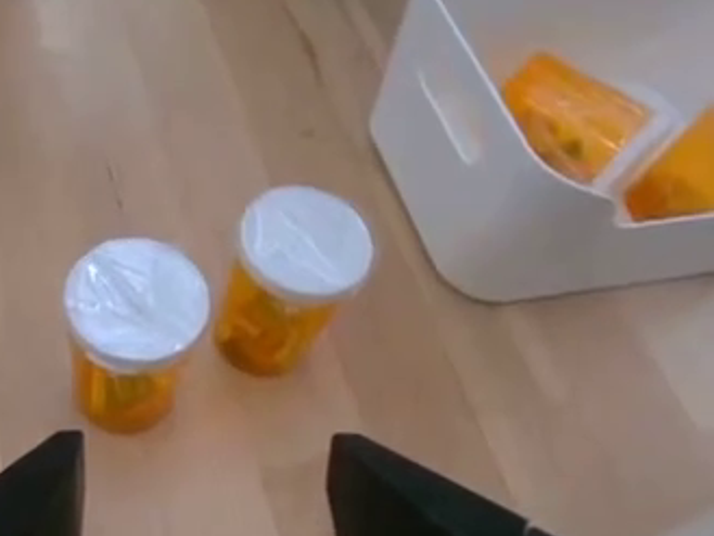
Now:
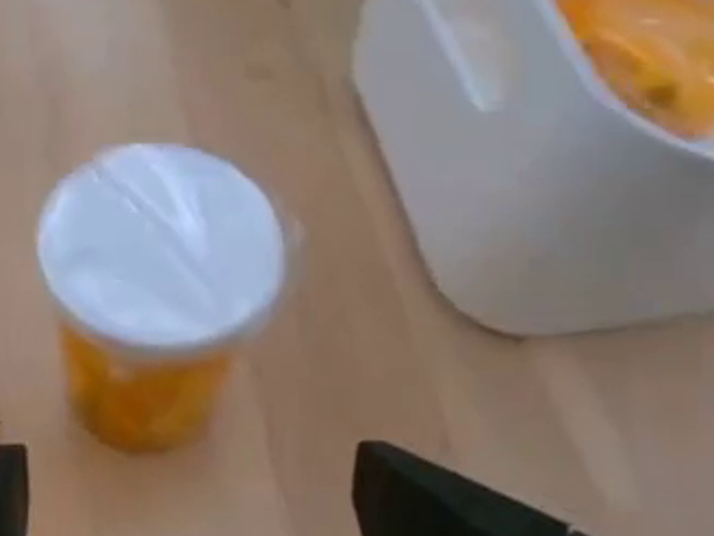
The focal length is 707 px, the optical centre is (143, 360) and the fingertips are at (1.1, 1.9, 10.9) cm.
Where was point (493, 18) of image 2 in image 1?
[467, 95]
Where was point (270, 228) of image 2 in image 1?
[365, 236]
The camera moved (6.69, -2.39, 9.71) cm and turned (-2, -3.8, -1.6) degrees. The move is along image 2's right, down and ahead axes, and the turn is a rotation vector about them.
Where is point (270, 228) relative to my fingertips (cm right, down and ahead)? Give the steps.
In image 1: (365, 236)
Lens distortion: small
Without the rotation = (365, 236) rotated by (2, 3.8, 1.6) degrees = (423, 214)
Parallax in x = 423 - 270 = 153 px
Pixels from centre = 423 - 143 = 280 px
Depth = (focal length * move right - pixels from centre * move ahead) / parallax = (707 * 6.69 - 280 * 9.71) / 153 = (4729.83 - 2718.8) / 153 = 2011.03 / 153 = 13.1 cm
Right of the camera = (x - centre x) * depth / focal length = (270 - 143) * 13.1 / 707 = 2.4 cm
Down from the camera = (y - centre y) * depth / focal length = (228 - 360) * 13.1 / 707 = -2.4 cm
From the fingertips = (right, down, depth) - fingertips = (2.4, -2.4, 13.1) - (1.1, 1.9, 10.9) = (1.3, -4.3, 2.2) cm
Between the fingers? no
